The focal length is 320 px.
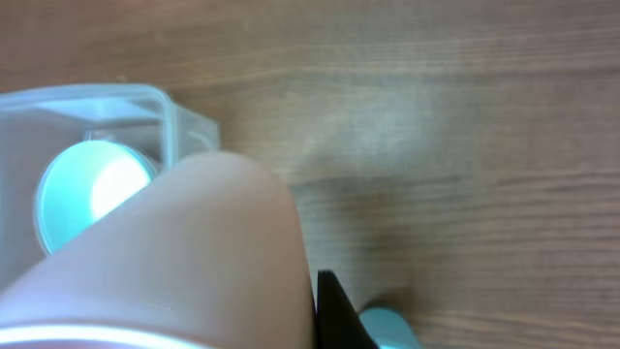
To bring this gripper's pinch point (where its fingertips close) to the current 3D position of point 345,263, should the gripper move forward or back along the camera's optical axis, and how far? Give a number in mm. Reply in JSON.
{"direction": "forward", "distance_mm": 199}

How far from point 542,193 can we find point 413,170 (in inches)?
4.13

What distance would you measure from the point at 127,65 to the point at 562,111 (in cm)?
41.9

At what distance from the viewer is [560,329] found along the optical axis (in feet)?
0.845

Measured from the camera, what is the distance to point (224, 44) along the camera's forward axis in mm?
315

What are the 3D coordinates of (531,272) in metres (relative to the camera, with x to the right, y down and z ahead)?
(0.188, 0.084, 0.261)

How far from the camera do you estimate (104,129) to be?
1.112ft

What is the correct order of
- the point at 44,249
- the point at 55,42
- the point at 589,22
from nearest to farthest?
the point at 589,22, the point at 44,249, the point at 55,42

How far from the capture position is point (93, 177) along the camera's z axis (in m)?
0.309

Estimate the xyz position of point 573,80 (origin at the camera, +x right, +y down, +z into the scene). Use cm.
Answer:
(21.7, -7.5, 25.4)

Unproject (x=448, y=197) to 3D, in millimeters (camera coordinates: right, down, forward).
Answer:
(123, 21, 274)

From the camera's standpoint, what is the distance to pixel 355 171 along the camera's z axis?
0.290m

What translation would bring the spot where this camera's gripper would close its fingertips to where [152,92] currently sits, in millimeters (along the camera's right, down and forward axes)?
(-108, -91, 123)

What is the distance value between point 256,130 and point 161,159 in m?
0.108

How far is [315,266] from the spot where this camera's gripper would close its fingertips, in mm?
211

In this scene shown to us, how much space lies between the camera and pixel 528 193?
0.857 ft

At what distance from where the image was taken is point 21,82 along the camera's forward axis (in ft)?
1.207

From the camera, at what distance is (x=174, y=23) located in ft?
1.071

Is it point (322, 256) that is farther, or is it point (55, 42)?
point (55, 42)

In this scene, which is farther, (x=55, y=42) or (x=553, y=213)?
(x=55, y=42)

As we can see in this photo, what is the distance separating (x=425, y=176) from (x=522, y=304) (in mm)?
134

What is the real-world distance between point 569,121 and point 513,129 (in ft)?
0.135

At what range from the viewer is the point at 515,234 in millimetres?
263

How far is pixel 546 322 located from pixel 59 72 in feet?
1.800

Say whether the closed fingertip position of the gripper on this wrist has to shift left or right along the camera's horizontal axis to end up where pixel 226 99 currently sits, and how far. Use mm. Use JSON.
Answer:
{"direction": "left", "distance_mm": 81}

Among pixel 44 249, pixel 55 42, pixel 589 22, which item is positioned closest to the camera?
pixel 589 22
